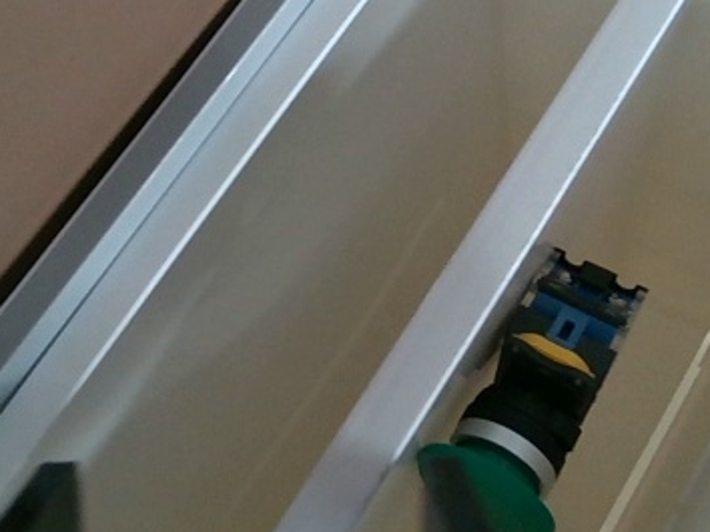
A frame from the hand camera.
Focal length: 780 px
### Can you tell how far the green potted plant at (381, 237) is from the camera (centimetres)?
I can't find the green potted plant in this picture.

